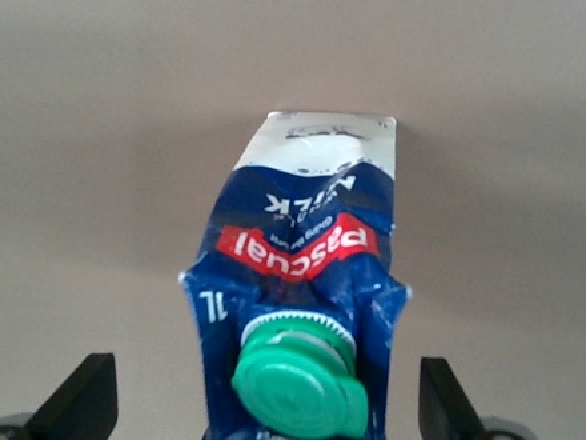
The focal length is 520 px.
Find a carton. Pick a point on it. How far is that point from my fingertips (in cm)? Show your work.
Where the fingertips would meet: at (273, 369), depth ≈ 16.4 cm
Carton: at (302, 300), depth ≈ 13.6 cm
Forward = object depth - fingertip depth = 13.6 - 16.4 = -2.8 cm
Right of the fingertips ≈ 1.0 cm
Down from the fingertips ≈ -2.9 cm
Total distance = sqrt(forward^2 + right^2 + down^2) = sqrt((-2.8)^2 + 1.0^2 + (-2.9)^2) = 4.2 cm
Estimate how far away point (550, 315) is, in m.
0.334
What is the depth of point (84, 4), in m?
0.295
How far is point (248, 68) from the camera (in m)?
0.298
